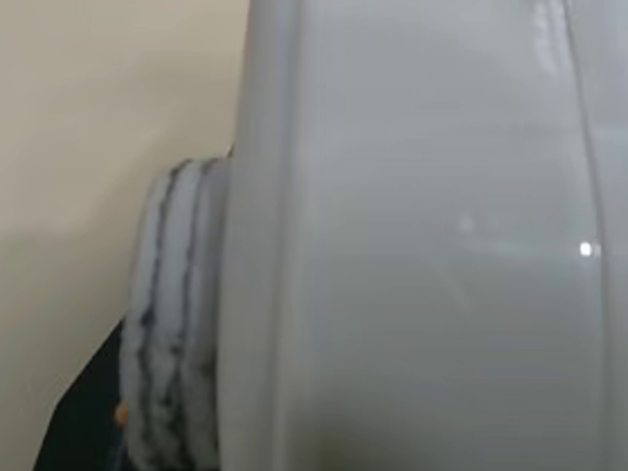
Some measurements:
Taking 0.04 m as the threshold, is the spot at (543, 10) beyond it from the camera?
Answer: Yes
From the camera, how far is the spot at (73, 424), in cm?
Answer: 7.0 cm
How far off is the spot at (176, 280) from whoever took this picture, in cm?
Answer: 6.3 cm
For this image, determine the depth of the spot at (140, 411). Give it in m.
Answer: 0.063 m
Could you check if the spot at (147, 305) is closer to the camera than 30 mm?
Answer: No
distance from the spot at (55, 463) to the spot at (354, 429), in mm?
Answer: 24 mm
